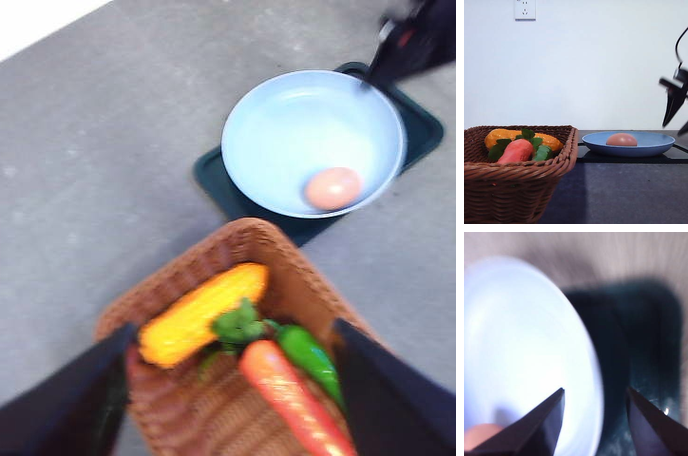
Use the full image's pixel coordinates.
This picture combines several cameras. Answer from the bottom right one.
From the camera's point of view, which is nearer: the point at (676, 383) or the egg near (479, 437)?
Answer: The point at (676, 383).
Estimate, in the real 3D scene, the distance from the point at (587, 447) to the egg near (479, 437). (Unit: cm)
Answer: ~10.2 centimeters.
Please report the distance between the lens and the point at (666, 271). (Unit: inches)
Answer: ~5.7 inches.
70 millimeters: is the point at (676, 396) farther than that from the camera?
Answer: Yes.
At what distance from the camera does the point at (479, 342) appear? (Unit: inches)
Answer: ~9.3 inches.
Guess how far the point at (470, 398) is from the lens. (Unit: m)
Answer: ~0.250 meters.
